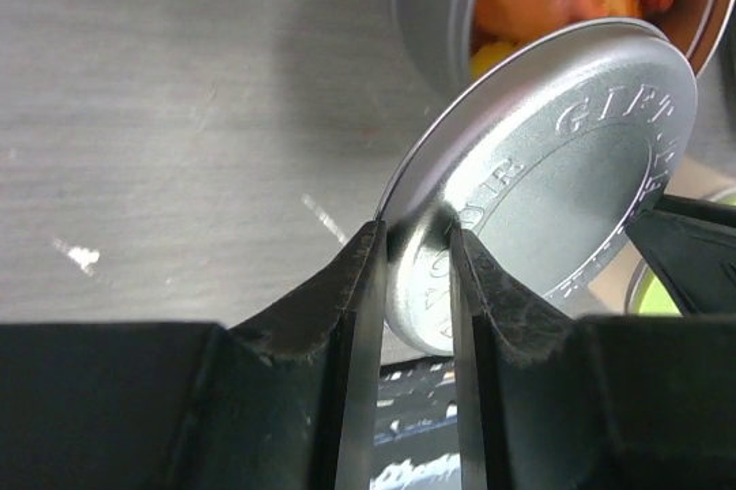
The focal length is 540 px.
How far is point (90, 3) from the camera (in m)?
0.184
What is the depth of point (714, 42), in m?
0.241
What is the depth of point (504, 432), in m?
0.062
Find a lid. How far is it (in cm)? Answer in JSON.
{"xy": [570, 134], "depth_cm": 15.3}
